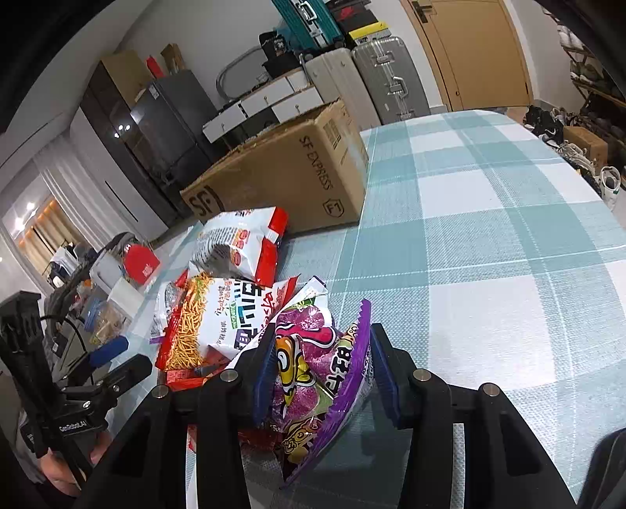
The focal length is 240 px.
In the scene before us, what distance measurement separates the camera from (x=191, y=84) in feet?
4.940

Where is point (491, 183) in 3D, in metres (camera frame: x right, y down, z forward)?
(0.168, -0.087, 0.184)

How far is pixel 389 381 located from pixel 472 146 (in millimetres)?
317

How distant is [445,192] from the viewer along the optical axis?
0.674 ft

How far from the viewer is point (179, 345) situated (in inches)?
5.36

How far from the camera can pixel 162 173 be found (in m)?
1.966

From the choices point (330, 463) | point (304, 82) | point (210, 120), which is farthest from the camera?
point (210, 120)

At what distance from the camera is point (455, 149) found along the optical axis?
252mm

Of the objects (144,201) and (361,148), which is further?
(144,201)

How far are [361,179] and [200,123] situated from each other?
2.186 metres

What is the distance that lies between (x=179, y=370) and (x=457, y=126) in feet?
1.562

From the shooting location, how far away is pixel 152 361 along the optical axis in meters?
0.236

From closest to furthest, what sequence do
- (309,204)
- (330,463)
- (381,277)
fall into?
(330,463), (381,277), (309,204)

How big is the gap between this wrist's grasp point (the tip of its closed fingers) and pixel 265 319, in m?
0.047

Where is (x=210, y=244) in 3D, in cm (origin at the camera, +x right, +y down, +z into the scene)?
(-9.2, -2.2, 18.2)

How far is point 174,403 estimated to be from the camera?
6.1 cm

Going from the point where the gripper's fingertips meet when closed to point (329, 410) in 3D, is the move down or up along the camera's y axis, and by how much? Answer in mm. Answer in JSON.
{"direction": "down", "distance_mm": 21}

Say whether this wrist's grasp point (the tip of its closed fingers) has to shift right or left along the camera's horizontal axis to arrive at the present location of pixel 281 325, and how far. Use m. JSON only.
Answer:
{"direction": "left", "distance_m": 0.021}

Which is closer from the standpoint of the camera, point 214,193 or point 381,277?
point 381,277

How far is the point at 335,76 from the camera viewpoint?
1.164m

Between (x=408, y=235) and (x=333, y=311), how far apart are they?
0.291 ft

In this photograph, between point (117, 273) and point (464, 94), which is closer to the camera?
point (117, 273)

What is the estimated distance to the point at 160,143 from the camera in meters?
1.653

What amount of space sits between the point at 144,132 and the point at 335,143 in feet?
8.283

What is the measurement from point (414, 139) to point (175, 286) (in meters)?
0.394

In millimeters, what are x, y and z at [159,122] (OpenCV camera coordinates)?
(-1485, -1347, 1472)

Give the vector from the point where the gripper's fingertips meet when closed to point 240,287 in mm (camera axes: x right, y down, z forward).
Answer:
(-60, -25, 35)
